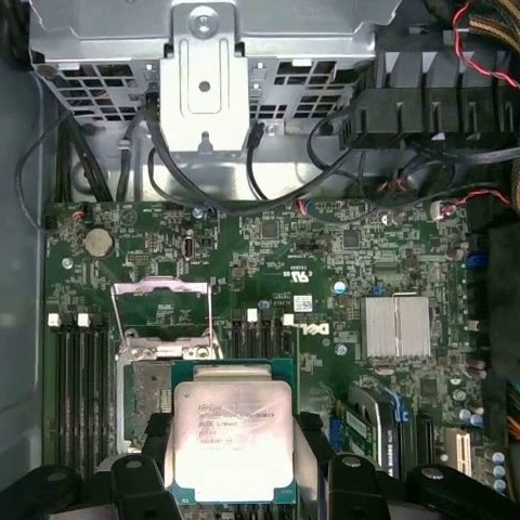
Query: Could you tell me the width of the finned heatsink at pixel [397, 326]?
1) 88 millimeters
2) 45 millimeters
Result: 2)
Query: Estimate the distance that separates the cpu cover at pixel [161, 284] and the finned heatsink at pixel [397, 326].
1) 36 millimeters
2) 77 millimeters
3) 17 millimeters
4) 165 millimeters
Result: 4)
